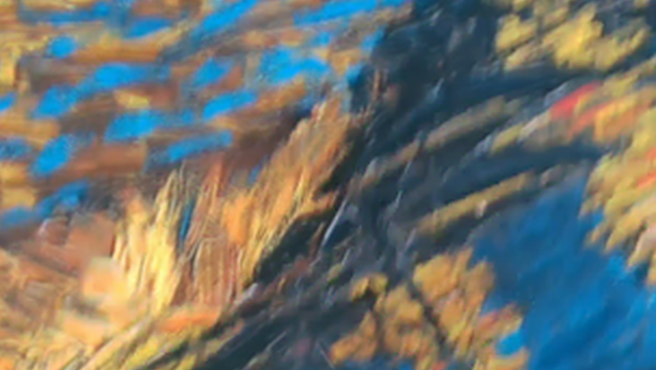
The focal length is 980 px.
What is the true 3D distance from the point at column 594, row 262 to the point at column 27, row 22, in centimetres? No need to be exact.
~26 centimetres.
In the actual world, the point at column 470, row 291 is how far from the point at column 48, row 282, in centimetres? No need to be exact.
~18 centimetres.
Please determine how far apart the point at column 50, row 260 and the point at column 308, row 11 are. (Unit: centimetres) No need to be exact.
~15 centimetres.
How much distance separates the camera from the point at column 594, row 262, in centimetres? No need to be exact.
~44 centimetres.
For this image, determine the depth of the point at column 308, row 11. (Unit: centimetres) No need to be exact.
~43 centimetres.
Give the depth of the point at column 27, row 22 relative to the camera. (Unit: centimetres) No need to be exact.
~42 centimetres.
